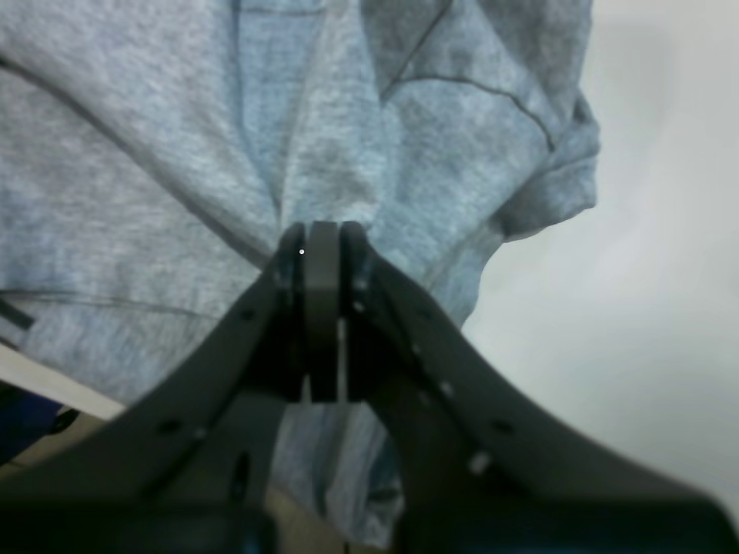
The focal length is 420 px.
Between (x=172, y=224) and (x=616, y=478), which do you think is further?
(x=172, y=224)

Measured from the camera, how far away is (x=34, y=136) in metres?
0.155

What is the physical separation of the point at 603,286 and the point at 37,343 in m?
0.241

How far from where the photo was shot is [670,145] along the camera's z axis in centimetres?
18.0

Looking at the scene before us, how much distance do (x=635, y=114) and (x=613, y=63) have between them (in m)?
0.023

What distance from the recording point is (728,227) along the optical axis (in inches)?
7.35

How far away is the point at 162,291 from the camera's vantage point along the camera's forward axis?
16.9 cm

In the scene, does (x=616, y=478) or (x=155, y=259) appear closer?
(x=616, y=478)

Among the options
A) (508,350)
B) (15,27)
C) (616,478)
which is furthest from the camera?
(508,350)

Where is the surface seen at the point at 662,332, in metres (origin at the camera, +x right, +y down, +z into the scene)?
(0.133, 0.025, 0.193)

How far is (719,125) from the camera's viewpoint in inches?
7.08

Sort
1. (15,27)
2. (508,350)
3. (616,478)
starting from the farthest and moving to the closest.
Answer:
(508,350) → (15,27) → (616,478)

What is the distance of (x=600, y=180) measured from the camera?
0.181m

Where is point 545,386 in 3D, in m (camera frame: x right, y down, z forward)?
(0.080, 0.050, 0.194)

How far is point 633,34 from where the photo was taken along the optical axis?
17.2 centimetres

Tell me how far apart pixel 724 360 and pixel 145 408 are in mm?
240

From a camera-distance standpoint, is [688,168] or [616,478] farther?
[688,168]

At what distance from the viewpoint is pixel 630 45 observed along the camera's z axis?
0.173m

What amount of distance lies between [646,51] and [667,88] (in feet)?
0.059

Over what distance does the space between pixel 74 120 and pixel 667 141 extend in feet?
0.778

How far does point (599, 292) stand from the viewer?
0.189 meters

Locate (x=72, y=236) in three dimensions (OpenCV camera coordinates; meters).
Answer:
(-0.121, -0.016, 0.168)

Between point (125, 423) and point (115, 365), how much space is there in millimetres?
139
